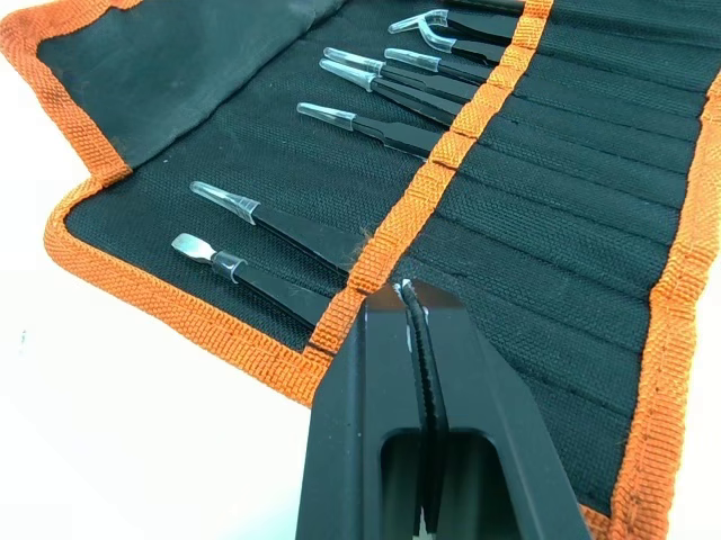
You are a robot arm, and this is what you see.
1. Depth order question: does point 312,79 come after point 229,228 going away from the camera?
Yes
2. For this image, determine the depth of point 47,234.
Approximately 13.1 cm
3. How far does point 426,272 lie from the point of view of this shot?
Approximately 11.2 cm
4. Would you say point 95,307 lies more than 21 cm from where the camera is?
No
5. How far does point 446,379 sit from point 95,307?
Approximately 10.3 cm
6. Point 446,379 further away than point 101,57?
No
